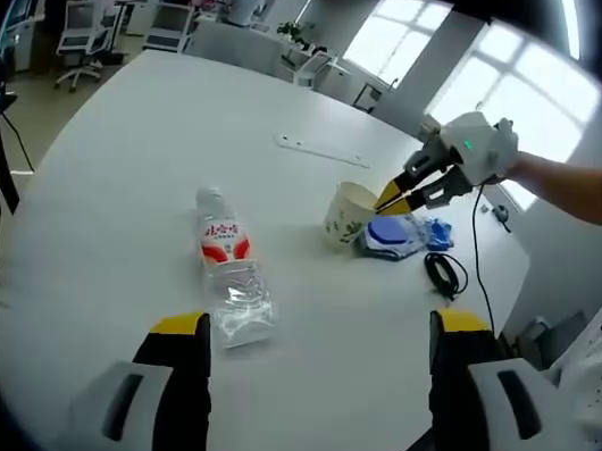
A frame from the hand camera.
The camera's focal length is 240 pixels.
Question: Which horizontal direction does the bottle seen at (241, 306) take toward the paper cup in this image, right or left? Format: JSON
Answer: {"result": "right"}

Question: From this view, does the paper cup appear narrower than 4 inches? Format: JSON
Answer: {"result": true}

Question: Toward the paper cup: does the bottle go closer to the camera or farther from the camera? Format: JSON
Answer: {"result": "farther"}

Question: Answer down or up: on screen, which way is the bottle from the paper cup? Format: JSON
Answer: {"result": "down"}

